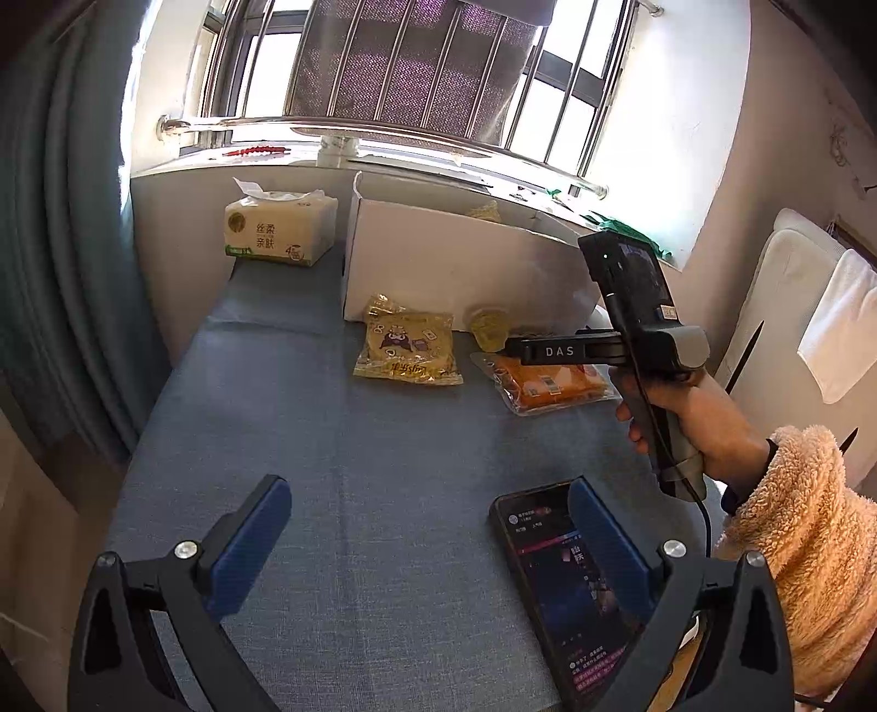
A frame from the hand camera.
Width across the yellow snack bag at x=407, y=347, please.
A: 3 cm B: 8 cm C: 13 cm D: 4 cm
B: 8 cm
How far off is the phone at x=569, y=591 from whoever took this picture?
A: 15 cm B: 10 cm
A: 15 cm
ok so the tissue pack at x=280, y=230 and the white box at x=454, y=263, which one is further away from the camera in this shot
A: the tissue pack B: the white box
A: the tissue pack
